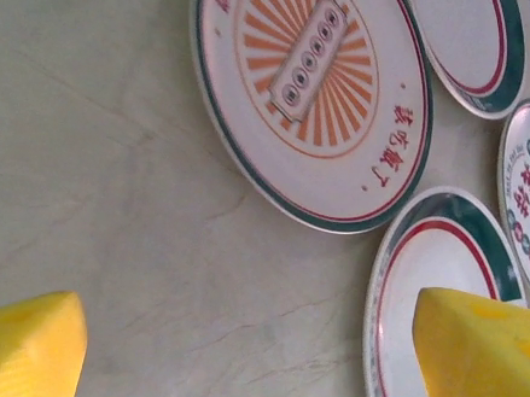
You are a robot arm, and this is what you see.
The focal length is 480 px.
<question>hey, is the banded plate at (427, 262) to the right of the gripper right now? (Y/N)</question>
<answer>Y</answer>
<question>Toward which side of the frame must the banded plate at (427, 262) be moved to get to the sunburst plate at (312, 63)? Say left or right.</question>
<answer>left</answer>
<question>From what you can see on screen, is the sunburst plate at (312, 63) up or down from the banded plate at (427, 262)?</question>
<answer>up</answer>
